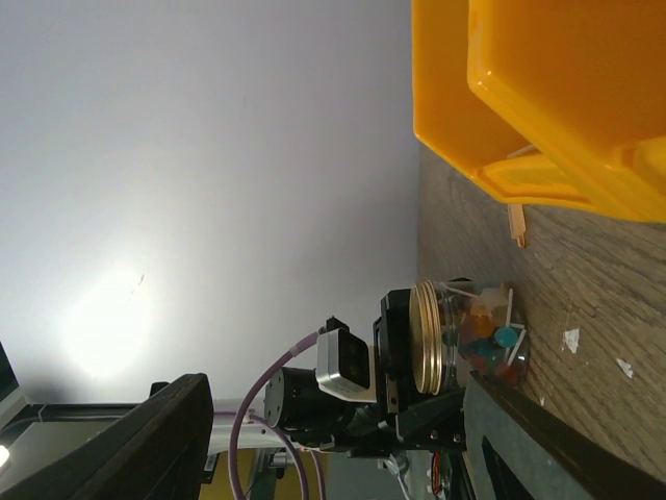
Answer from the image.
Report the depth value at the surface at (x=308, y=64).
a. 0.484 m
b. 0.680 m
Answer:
b
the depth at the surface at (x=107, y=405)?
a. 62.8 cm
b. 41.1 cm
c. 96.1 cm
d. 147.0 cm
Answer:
c
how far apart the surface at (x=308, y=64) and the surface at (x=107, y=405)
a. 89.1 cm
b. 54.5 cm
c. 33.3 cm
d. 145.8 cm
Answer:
a
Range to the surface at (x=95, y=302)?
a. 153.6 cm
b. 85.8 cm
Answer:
b
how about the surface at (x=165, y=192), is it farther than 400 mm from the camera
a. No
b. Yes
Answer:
b
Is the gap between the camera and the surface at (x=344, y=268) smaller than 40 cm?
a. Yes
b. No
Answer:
b
